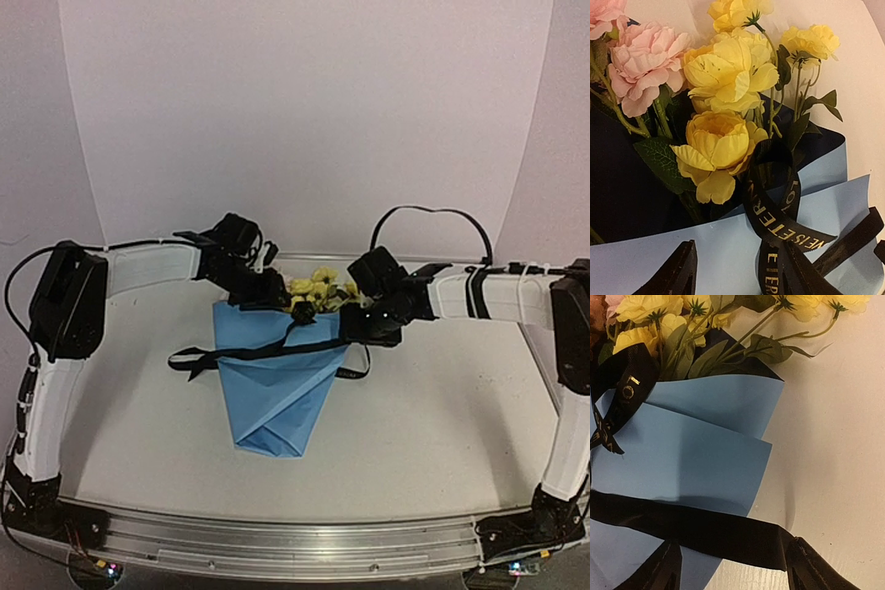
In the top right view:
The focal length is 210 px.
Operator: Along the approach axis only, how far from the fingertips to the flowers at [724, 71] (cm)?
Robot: 5.7
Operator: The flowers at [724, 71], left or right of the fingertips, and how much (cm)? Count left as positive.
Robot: 1.0
